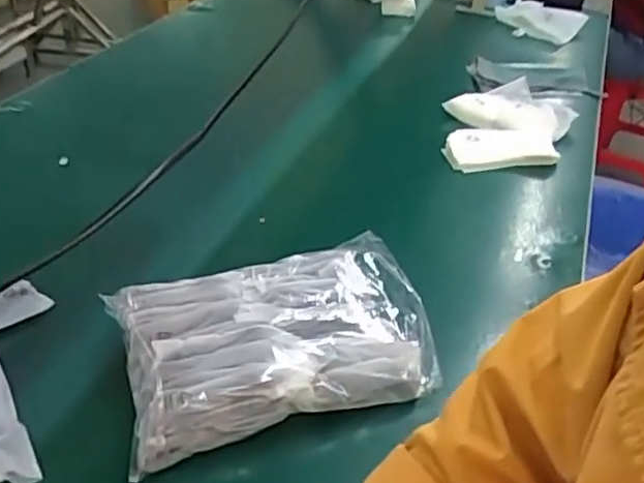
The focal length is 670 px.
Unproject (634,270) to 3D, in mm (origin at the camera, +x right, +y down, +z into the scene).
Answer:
(148, 14, 310)

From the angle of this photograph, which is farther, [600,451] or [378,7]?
[378,7]

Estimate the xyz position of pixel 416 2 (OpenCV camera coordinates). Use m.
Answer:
(0.242, -0.612, 1.707)

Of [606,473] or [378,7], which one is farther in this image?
[378,7]

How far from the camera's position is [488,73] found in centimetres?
140.3

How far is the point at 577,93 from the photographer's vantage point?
130.1 cm

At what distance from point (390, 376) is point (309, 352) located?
0.086 metres

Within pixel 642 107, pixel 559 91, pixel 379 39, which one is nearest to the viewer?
pixel 559 91

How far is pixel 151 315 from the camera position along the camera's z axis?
698 millimetres

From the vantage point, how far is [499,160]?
1095 mm

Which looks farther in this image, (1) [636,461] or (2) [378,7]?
(2) [378,7]

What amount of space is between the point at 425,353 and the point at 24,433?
0.390 metres

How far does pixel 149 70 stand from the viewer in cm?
141.2

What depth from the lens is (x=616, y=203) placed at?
6.176 feet

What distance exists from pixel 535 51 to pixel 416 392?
1.114 metres

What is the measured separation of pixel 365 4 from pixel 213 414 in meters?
1.353

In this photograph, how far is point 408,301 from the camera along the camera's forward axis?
723mm

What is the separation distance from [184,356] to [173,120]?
44.34 inches

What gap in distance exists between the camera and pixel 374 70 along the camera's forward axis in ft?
4.673

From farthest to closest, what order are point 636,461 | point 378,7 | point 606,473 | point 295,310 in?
1. point 378,7
2. point 295,310
3. point 606,473
4. point 636,461

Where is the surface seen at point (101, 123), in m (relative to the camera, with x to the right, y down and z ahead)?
(-0.464, -0.249, 1.449)

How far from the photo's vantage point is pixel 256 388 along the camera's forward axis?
624 mm

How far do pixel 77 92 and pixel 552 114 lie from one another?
0.906m
